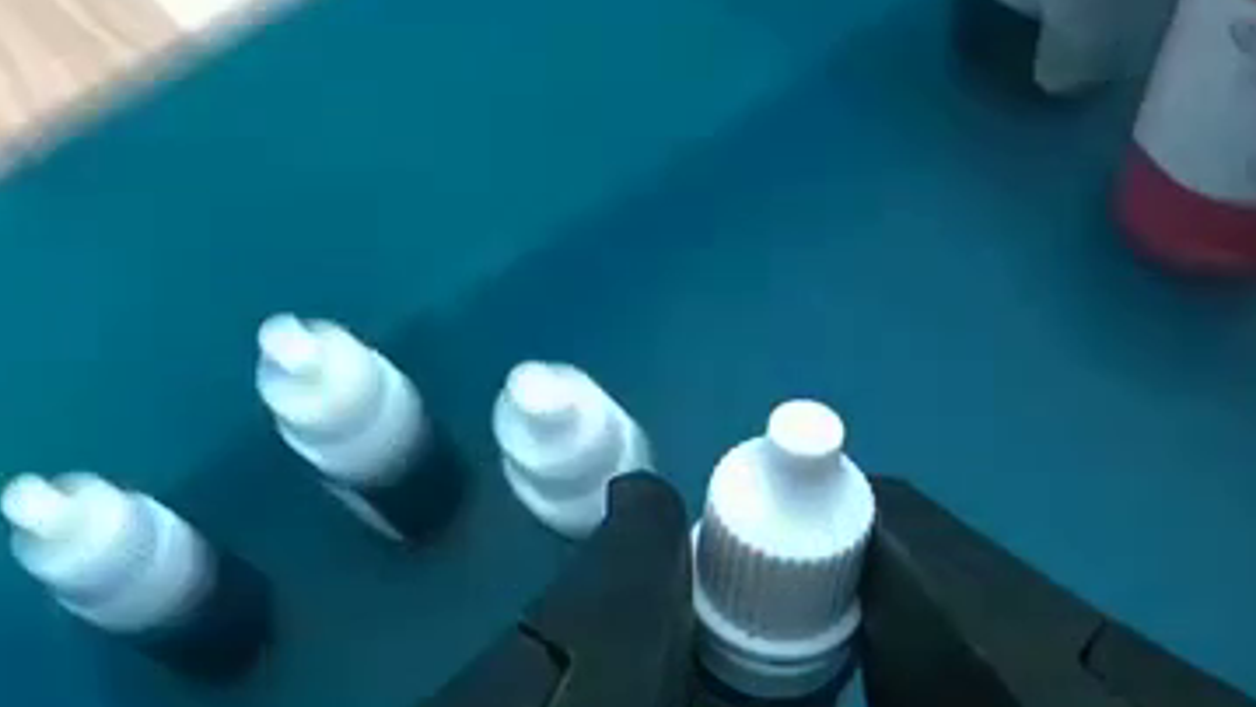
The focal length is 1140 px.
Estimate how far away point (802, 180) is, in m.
0.21
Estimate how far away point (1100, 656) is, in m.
0.07
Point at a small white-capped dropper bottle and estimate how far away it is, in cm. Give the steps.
Position in the image: (110, 547)
Endpoints: (104, 626), (165, 508)
Apparent size = sqrt((165 - 104)**2 + (626 - 508)**2) = 133 px
Real size ~ 1.7 cm
Distance = focal length * real size / apparent size = 1140 * 1.7 / 133 = 14.6 cm
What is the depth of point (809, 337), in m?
0.19
